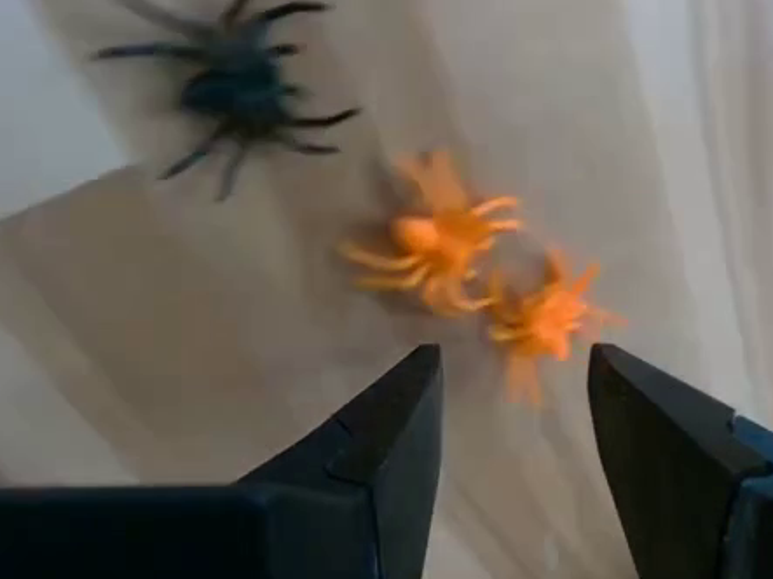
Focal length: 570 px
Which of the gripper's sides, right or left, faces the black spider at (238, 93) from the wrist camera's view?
left
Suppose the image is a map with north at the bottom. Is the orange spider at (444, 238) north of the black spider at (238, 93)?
yes
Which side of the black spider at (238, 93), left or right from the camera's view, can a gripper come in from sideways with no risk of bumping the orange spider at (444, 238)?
left
